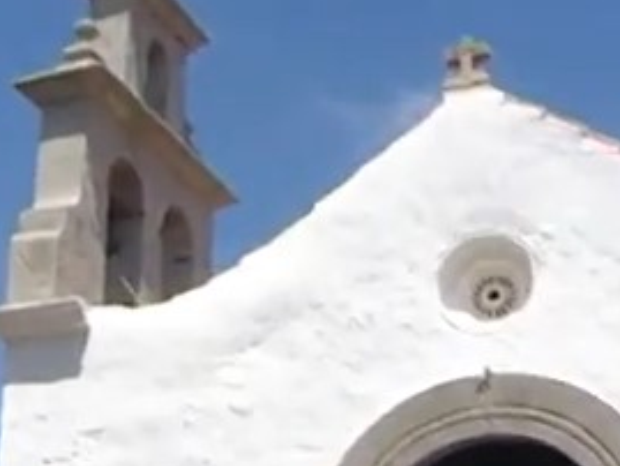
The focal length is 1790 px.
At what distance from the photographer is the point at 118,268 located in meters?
12.4

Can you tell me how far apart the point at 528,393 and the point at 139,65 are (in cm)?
417

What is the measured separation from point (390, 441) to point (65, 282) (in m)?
2.36

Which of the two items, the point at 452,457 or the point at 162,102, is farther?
the point at 162,102

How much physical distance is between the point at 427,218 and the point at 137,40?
3.13m

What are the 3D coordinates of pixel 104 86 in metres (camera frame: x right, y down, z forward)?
(-1.33, -0.95, 11.62)

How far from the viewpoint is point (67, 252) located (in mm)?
11049

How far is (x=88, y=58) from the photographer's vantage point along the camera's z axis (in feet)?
38.2

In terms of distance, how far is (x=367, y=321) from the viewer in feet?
33.5

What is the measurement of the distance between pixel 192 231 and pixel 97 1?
6.45ft

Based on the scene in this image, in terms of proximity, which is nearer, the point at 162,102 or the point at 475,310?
the point at 475,310

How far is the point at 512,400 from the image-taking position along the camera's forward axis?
9.78 m

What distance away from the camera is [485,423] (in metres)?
9.80

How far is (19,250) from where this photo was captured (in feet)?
36.4

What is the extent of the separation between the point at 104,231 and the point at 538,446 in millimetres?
3310

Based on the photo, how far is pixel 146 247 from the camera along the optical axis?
40.8ft

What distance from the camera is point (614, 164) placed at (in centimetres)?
1009

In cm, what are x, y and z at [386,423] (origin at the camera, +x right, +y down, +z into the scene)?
(42, 106, 997)

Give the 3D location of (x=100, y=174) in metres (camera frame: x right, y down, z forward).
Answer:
(-1.36, -0.38, 11.61)

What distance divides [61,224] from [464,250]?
2610mm
